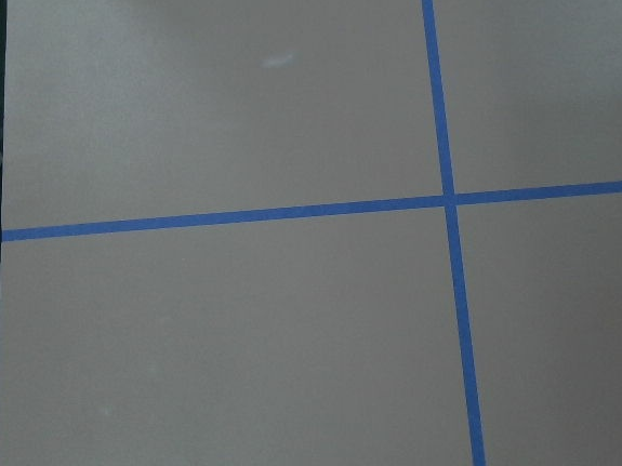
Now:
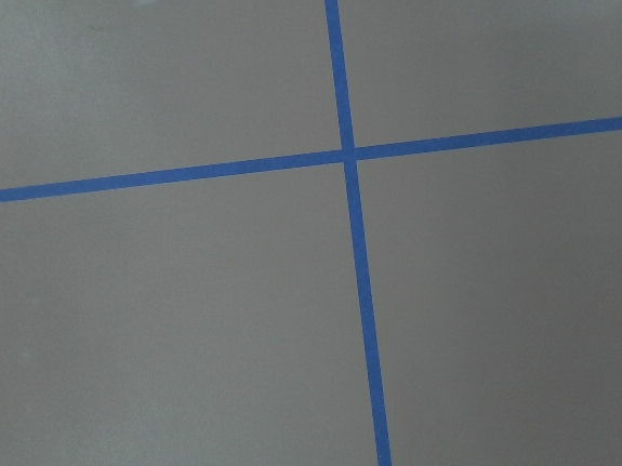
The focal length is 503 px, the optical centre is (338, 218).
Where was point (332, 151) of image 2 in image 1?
[435, 197]
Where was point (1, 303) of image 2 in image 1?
[132, 321]
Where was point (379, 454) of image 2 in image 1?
out of view
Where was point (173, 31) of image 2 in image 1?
[297, 89]
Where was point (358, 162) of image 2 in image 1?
[457, 207]
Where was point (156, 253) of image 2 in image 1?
[275, 281]
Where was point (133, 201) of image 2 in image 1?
[256, 234]
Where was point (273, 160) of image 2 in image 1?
[382, 202]
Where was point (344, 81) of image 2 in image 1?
[446, 136]
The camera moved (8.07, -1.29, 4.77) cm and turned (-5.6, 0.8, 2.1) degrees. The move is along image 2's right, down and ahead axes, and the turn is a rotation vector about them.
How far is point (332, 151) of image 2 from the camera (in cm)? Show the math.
In image 1: (435, 197)
Lens distortion: small
Without the rotation = (435, 197) rotated by (5.6, -0.8, -2.1) degrees = (427, 144)
Shift in x = 427 − 332 = 95 px
Pixels from centre = 427 − 338 = 89 px
Depth = (focal length × move right − pixels from centre × move ahead) / shift = (503 × 8.07 − 89 × 4.77) / 95 = (4059.21 − 424.53) / 95 = 3634.68 / 95 = 38.3 cm
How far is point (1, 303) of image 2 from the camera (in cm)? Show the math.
In image 1: (132, 321)
Lens distortion: small
Without the rotation = (132, 321) rotated by (5.6, -0.8, -2.1) degrees = (130, 279)
Shift in x = 130 − 1 = 129 px
Pixels from centre = 130 − 338 = -208 px
Depth = (focal length × move right − pixels from centre × move ahead) / shift = (503 × 8.07 − (-208) × 4.77) / 129 = (4059.21 − (-992.16)) / 129 = 5051.37 / 129 = 39.2 cm
